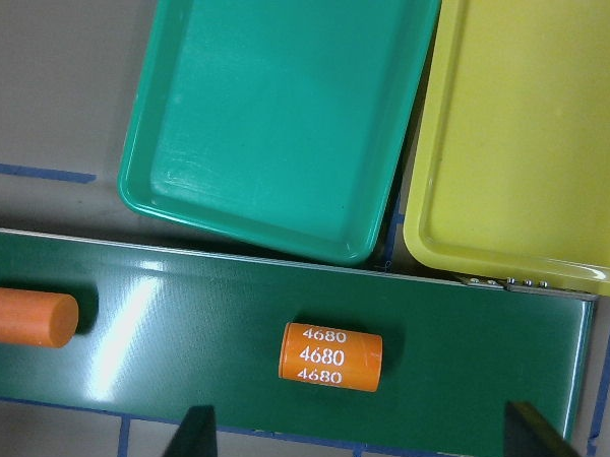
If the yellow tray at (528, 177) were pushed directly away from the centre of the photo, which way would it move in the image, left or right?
right
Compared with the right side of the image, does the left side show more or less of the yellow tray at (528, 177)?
less
